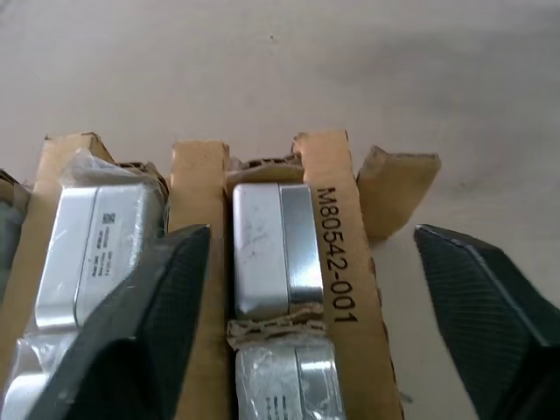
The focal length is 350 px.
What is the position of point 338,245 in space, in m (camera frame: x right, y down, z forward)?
(0.018, 0.010, 0.107)

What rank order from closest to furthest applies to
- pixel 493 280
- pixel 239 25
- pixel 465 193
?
pixel 493 280
pixel 465 193
pixel 239 25

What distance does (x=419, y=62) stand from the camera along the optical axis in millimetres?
187

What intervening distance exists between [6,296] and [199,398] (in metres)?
0.06

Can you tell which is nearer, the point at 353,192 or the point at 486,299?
the point at 486,299

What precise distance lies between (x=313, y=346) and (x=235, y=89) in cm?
13.1

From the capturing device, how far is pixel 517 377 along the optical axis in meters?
0.06

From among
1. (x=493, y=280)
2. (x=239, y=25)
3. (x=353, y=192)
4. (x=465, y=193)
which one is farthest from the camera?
(x=239, y=25)

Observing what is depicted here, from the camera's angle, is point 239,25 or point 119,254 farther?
point 239,25

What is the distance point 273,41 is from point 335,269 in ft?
0.46

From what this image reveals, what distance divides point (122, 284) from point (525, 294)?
79 millimetres

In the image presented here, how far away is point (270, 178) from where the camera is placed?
112mm

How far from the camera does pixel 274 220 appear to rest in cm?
10.1

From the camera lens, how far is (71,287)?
3.38 inches

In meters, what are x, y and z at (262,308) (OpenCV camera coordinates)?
(-0.005, 0.025, 0.090)

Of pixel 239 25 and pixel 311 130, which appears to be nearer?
pixel 311 130

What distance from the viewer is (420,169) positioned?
0.358 ft

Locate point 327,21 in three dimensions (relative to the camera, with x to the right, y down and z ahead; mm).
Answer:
(27, -109, 196)

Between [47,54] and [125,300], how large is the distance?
17.0 centimetres

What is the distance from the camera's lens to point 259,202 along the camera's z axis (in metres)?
0.10

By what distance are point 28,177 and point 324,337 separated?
0.14 metres

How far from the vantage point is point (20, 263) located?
10.2 cm

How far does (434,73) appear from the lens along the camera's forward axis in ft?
0.60
